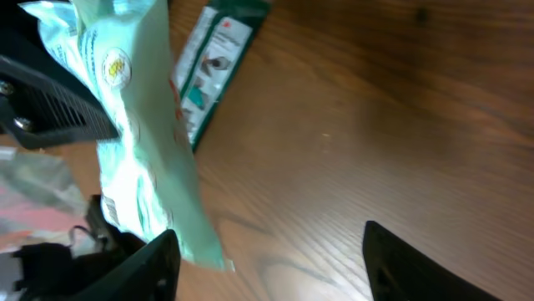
If the camera may only move in a straight line, which of the teal packet located at (x=230, y=20) or the pale green packet located at (x=112, y=49) is the longer trip to bump?
Answer:
the teal packet
Which side edge of the frame is the pale green packet located at (x=112, y=49) farthest from: right or left?
Answer:
right
If the teal packet located at (x=230, y=20) started tipping sideways toward the pale green packet located at (x=112, y=49), which side of the teal packet located at (x=230, y=20), left or right as the camera sees it, would need a brace?
Answer:
left
